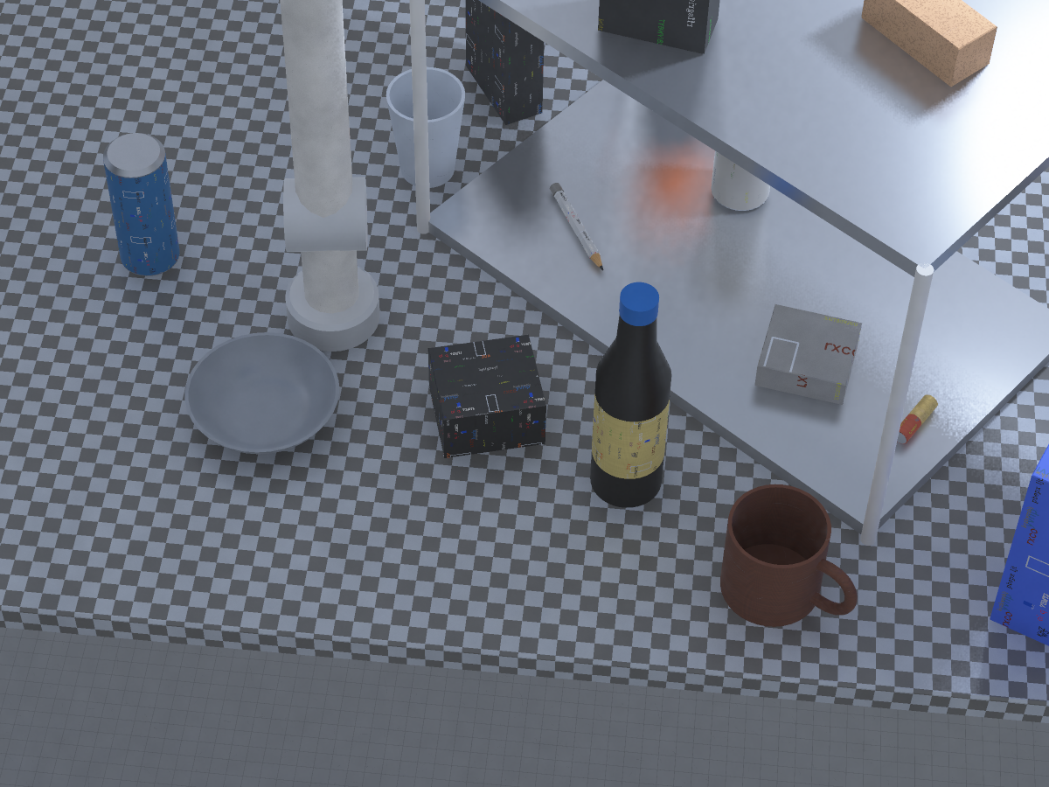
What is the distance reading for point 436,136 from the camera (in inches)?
85.42

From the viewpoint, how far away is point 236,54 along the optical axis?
2.339 meters

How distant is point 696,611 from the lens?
6.367 feet

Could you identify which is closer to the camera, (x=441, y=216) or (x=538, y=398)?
(x=538, y=398)

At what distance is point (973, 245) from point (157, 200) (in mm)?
732

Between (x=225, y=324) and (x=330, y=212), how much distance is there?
189mm

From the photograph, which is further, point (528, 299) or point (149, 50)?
point (149, 50)

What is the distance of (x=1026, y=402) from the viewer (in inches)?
81.88

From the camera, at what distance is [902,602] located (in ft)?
6.392

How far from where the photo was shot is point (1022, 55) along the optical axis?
6.132 ft

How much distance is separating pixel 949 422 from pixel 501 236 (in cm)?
43.4

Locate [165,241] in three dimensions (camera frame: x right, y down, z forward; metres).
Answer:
(-0.316, -0.134, 2.130)

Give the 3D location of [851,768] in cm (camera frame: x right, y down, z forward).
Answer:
(37.7, 43.1, 278.6)

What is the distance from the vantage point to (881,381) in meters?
2.074

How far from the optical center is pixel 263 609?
76.24 inches

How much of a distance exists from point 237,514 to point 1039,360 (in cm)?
70.1

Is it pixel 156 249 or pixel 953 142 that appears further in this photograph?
pixel 156 249

